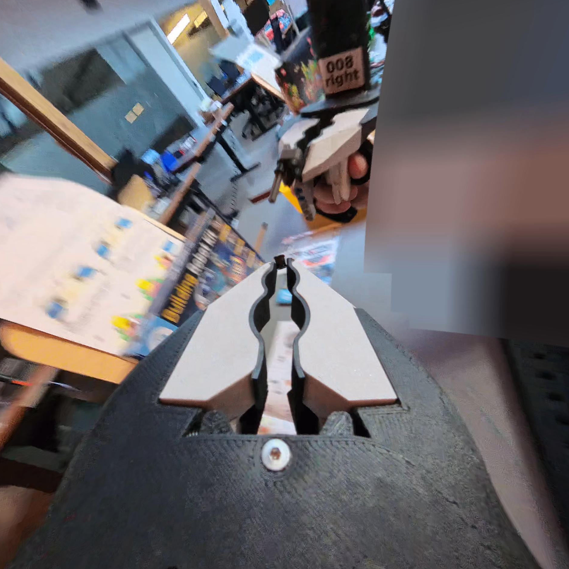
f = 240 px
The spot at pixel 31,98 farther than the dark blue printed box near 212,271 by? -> About 1740 millimetres.
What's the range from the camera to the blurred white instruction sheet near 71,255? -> About 432 millimetres.
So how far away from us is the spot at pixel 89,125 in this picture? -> About 3902 millimetres.
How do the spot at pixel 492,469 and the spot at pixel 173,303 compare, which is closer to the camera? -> The spot at pixel 492,469.
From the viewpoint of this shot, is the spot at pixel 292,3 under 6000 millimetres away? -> Yes.
